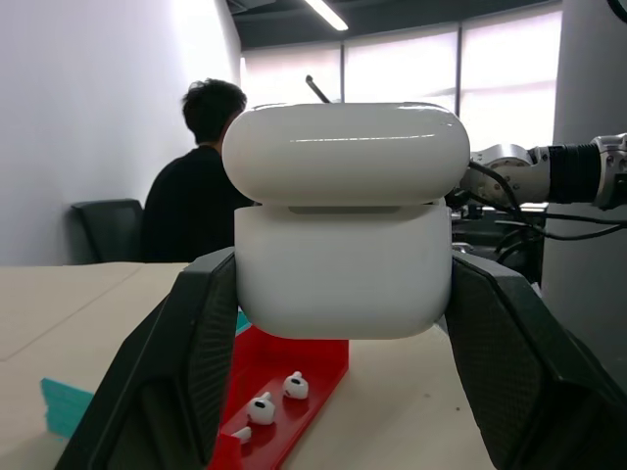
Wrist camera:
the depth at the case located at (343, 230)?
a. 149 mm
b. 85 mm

b. 85 mm

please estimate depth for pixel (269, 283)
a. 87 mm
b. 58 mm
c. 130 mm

a. 87 mm

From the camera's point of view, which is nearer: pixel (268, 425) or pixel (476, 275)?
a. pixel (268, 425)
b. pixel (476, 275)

b. pixel (476, 275)

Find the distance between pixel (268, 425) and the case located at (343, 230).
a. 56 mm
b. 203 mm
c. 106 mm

b. 203 mm

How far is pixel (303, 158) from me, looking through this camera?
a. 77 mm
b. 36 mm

a. 77 mm

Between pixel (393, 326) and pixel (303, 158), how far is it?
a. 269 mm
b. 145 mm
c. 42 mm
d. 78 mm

c. 42 mm

